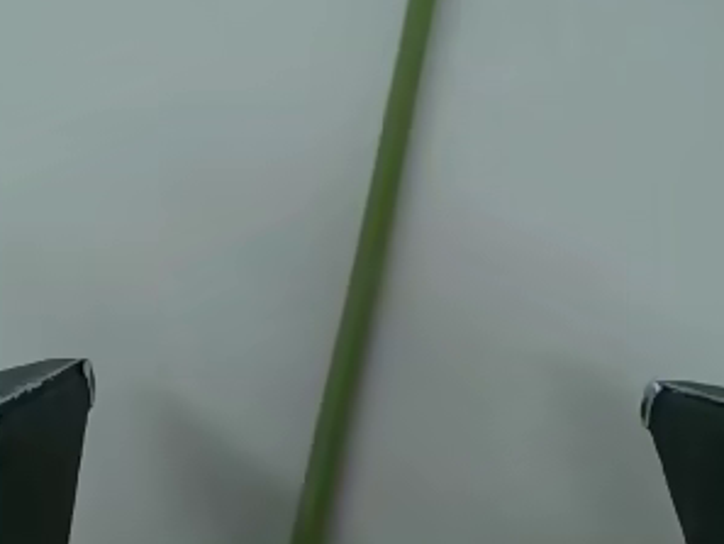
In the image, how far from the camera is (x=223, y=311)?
138 mm

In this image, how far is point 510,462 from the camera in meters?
0.134

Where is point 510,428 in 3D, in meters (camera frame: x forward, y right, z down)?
(0.136, 0.021, 0.022)

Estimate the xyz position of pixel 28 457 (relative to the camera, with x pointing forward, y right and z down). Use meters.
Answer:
(0.077, -0.028, 0.015)

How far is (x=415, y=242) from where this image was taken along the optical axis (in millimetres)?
147

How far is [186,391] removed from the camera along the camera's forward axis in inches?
5.19

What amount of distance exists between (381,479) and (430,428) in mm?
10

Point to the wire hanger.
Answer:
(374, 218)

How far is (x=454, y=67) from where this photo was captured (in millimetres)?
159

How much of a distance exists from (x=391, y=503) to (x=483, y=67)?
7.3 centimetres

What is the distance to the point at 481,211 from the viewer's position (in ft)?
0.491

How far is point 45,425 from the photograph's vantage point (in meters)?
0.083

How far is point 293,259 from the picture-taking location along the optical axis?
0.143m
